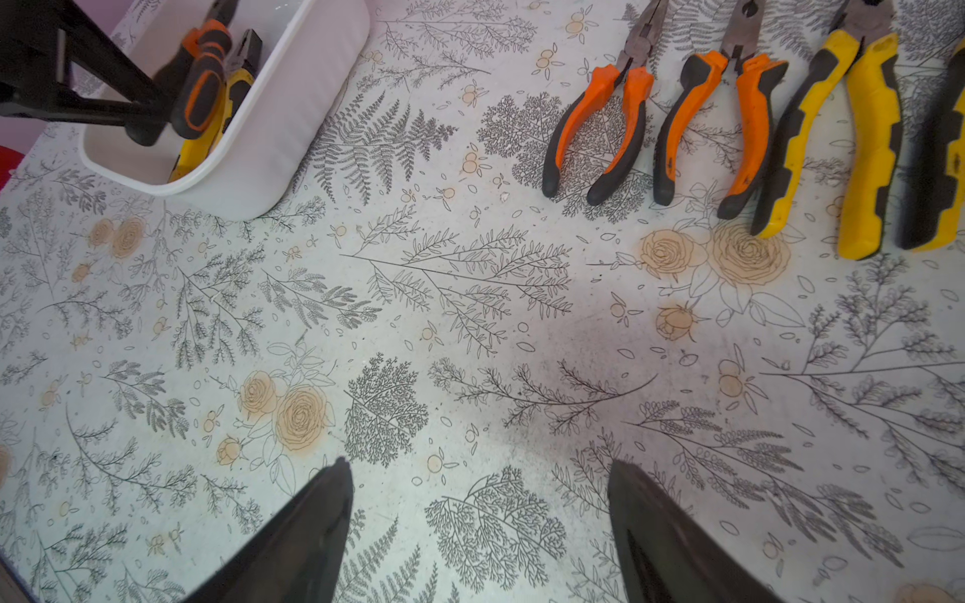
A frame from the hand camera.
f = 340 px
axial distance tip to the white storage box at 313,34	0.242 m
the orange-handled pliers at 608,76 depth along approach from the jaw tips	0.194 m
sideways move to the orange-handled pliers at 608,76	0.084 m right
the white storage box alignment move from the gripper's centerline	0.123 m left, 0.138 m up
